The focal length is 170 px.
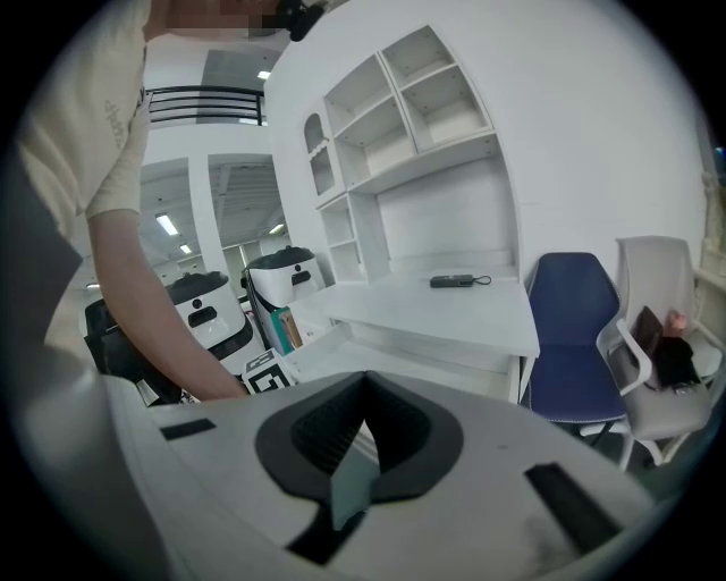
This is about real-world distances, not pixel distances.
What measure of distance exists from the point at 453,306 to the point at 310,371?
0.502 m

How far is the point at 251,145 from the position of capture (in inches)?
59.89

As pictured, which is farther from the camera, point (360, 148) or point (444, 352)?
point (360, 148)

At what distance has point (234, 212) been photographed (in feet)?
11.246

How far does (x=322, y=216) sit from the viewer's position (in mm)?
1057

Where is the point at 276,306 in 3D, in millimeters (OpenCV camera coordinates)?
(-647, 171, 1167)

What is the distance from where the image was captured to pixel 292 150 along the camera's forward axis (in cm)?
141.3

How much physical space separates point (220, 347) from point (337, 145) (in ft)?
4.472

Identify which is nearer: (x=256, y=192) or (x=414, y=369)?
(x=414, y=369)

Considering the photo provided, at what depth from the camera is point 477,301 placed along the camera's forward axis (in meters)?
0.455

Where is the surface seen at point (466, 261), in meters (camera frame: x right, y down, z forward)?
(0.526, -0.114, 0.789)

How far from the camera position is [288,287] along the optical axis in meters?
1.198

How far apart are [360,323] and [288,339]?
2.562ft

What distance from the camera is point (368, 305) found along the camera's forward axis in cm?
64.0

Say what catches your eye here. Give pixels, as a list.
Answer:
- shelves (397, 103)
- blue chair (573, 330)
- white chair (656, 272)

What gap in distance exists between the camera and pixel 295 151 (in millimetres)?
1382

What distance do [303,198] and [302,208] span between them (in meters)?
0.105

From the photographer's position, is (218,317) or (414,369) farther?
(218,317)
